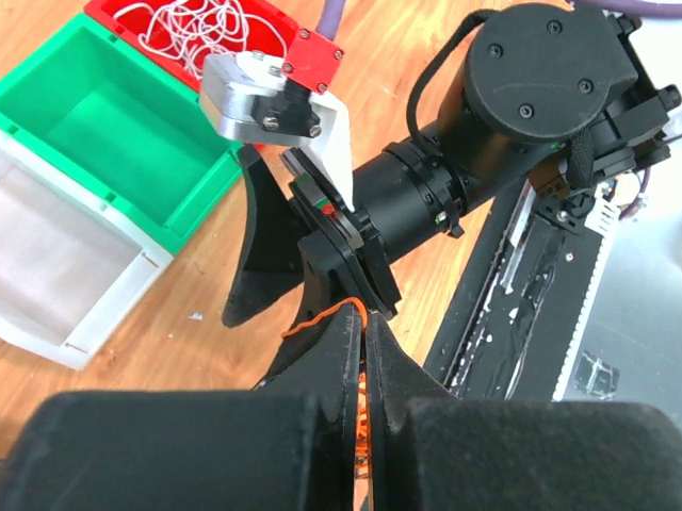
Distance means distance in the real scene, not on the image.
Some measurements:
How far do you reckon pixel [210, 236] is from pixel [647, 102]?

approximately 0.376 metres

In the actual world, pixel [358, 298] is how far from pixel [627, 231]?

approximately 0.518 metres

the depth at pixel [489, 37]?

approximately 0.175 metres

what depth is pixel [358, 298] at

approximately 0.216 metres

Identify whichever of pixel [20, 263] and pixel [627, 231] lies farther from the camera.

pixel [627, 231]

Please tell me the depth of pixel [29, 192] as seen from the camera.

approximately 0.434 metres

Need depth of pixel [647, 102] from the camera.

approximately 0.231 metres

